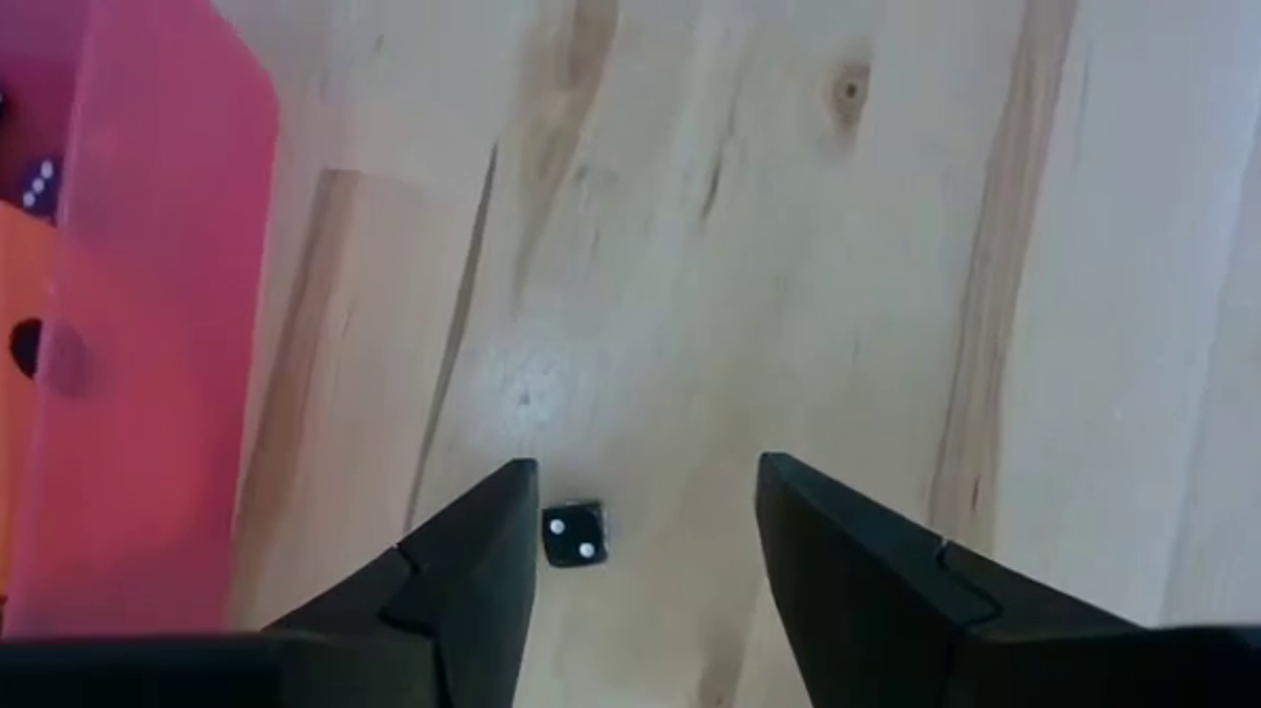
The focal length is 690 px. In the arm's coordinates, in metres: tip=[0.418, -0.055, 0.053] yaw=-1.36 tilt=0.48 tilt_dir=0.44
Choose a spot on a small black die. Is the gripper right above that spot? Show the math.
Small black die: at (575, 537)
Spot straight below the gripper: (667, 482)
Gap right in the picture ≈ -0.020 m
Gap up in the picture ≈ -0.011 m
Picture right, in the arm's axes = (cos(yaw), sin(yaw)) = (cos(-1.36), sin(-1.36)) = (0.209, -0.978)
Picture up, in the arm's axes = (-sin(yaw), cos(yaw)) = (0.978, 0.209)
Move = gap right × picture right + gap up × picture up = -0.020 × (0.209, -0.978) + (-0.011) × (0.978, 0.209) = (-0.015, 0.017) m
New position = tip + move = (0.418, -0.055) + (-0.015, 0.017) = (0.403, -0.038) m
Length of the move = √((-0.015)² + 0.017²) = 0.023 m
Lined up (within 0.02 m)? 0.023 ≥ 0.02, so no
